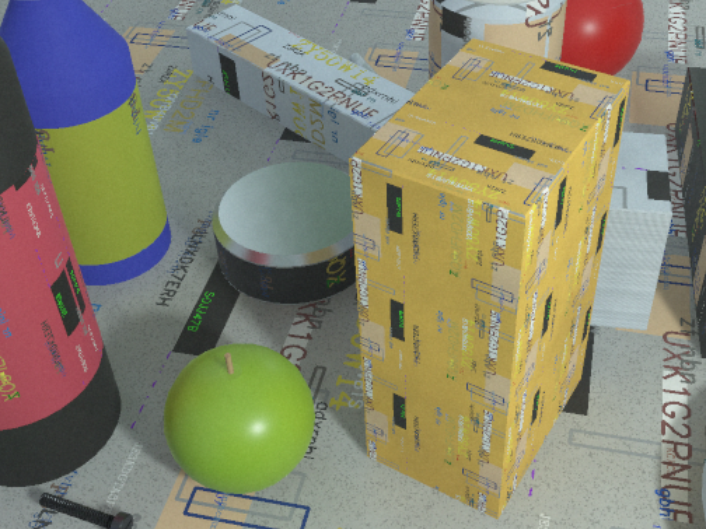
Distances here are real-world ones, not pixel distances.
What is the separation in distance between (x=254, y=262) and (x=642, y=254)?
7.37 inches

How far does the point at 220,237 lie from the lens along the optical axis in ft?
1.649

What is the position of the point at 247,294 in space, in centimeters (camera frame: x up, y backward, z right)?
(-1.6, -51.0, -5.5)

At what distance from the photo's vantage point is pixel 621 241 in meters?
0.448

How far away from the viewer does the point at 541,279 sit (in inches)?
13.30

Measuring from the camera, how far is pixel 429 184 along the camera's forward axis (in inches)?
12.29

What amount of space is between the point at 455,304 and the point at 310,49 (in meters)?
0.331

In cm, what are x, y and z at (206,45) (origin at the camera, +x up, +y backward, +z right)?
(14.5, -64.8, -9.6)

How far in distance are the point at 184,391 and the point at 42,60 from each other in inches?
6.53

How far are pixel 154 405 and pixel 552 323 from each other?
0.648ft

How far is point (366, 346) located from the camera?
38.5 centimetres

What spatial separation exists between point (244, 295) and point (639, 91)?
1.000 feet

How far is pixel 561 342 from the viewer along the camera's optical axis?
1.308 ft

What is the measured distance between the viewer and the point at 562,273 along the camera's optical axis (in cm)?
36.1

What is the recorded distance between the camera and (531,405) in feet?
1.284

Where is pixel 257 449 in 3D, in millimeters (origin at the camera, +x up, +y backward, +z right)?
(-74, -391, -38)

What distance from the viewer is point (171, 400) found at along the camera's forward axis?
1.327 ft
